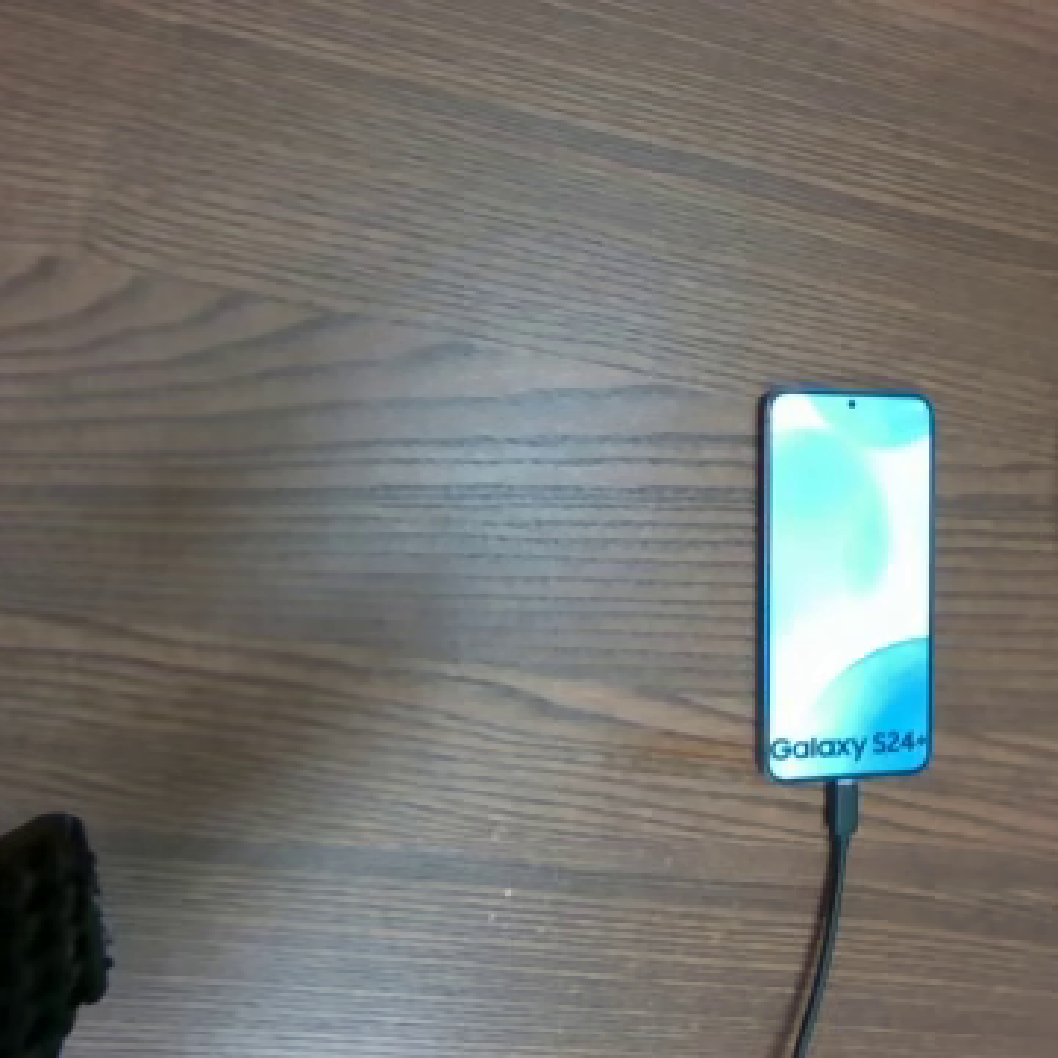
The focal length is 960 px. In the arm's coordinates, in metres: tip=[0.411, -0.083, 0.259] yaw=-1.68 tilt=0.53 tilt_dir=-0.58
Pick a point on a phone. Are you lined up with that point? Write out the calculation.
Phone: pixel (847, 442)
Spot straight below the gripper: (370, 626)
Gap right in the picture ~ 0.188 m
Gap up in the picture ~ 0.073 m
Picture right, in the arm's axes = (cos(yaw), sin(yaw)) = (cos(-1.68), sin(-1.68)) = (-0.109, -0.994)
Picture up, in the arm's axes = (-sin(yaw), cos(yaw)) = (0.994, -0.109)
Move = gap right * picture right + gap up * picture up = 0.188 * (-0.109, -0.994) + 0.073 * (0.994, -0.109) = (0.052, -0.195) m
New position = tip + move = (0.411, -0.083) + (0.052, -0.195) = (0.463, -0.278) m
Distance to move = sqrt(0.052**2 + (-0.195)**2) = 0.202 m
Lined up (within 0.02 m)? 0.202 >= 0.02, so no
